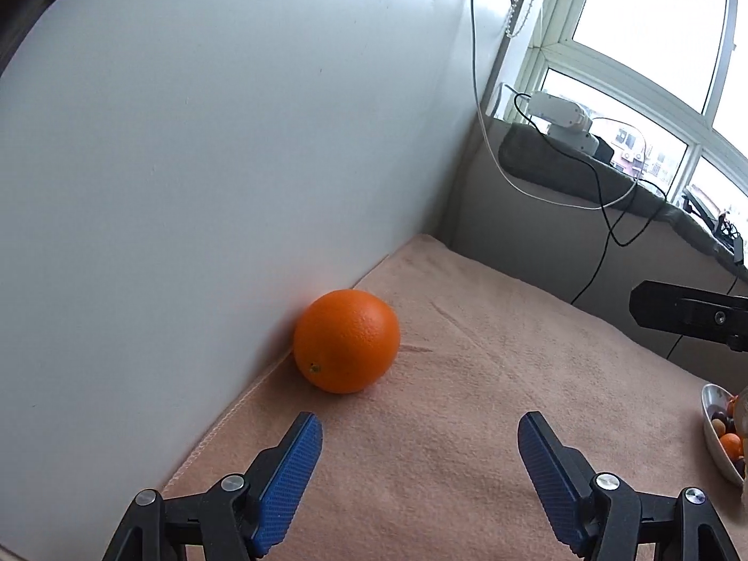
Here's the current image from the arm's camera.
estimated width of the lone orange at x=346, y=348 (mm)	64
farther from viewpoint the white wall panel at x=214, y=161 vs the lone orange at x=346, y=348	lone orange
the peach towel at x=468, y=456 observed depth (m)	0.197
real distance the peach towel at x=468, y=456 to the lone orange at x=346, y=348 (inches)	4.0
